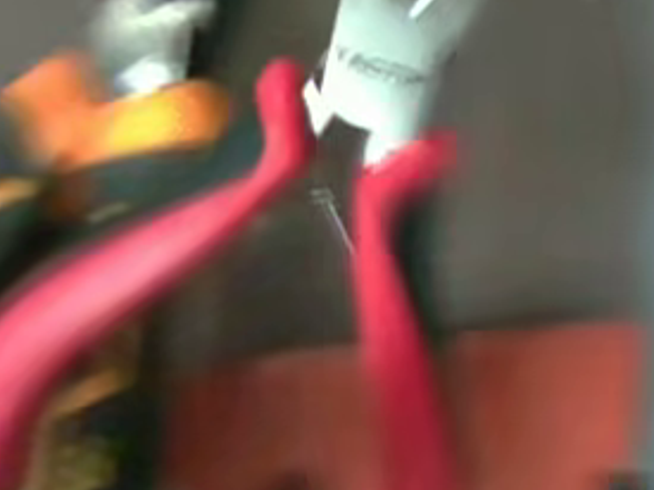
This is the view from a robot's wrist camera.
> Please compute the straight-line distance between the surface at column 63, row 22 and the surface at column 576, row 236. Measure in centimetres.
Just about 11.3 centimetres.
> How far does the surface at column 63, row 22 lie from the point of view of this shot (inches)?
6.1 inches, roughly.
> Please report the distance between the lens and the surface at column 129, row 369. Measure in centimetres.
Maybe 12.8 centimetres.
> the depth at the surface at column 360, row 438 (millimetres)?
Maybe 146 millimetres.
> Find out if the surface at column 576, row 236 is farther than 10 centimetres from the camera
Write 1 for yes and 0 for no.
1
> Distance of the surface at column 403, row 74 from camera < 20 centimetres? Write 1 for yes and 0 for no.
1
